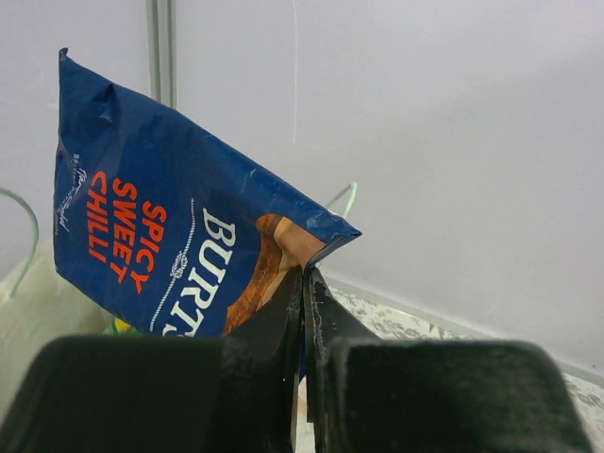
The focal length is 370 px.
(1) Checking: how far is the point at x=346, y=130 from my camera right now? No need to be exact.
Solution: 0.56 m
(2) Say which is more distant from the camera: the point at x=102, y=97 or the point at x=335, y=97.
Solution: the point at x=335, y=97
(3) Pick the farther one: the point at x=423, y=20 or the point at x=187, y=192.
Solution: the point at x=423, y=20
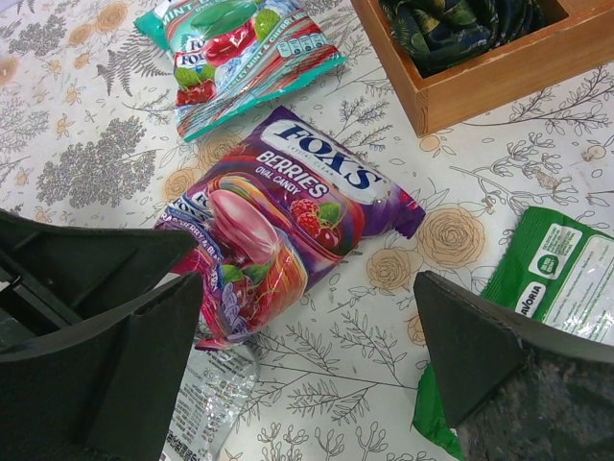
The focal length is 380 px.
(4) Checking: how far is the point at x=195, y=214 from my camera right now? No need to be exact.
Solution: 0.23 m
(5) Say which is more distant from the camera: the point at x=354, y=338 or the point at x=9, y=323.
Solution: the point at x=354, y=338
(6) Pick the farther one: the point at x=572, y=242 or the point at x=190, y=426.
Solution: the point at x=190, y=426
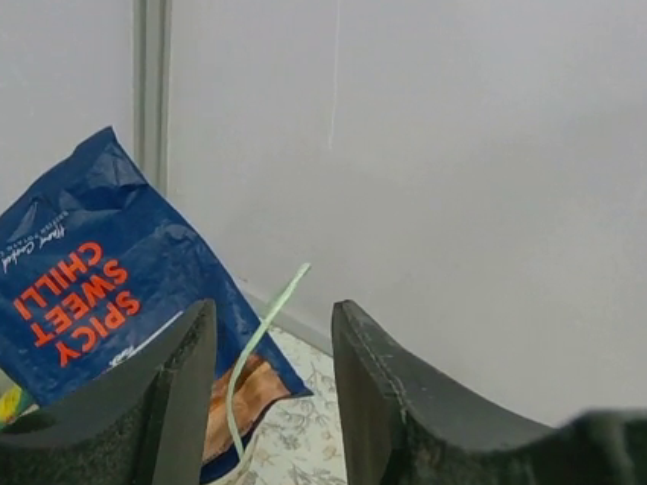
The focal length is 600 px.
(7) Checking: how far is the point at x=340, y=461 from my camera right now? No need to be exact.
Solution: 0.59 m
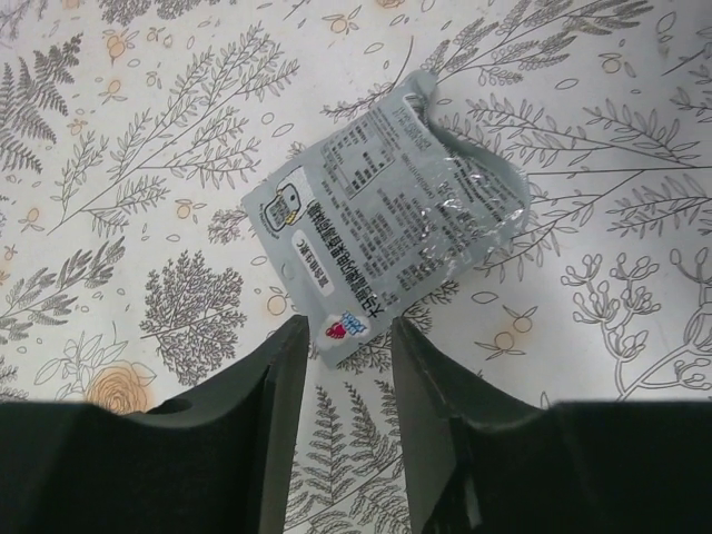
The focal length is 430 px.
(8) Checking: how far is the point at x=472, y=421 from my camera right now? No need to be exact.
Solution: 0.06 m
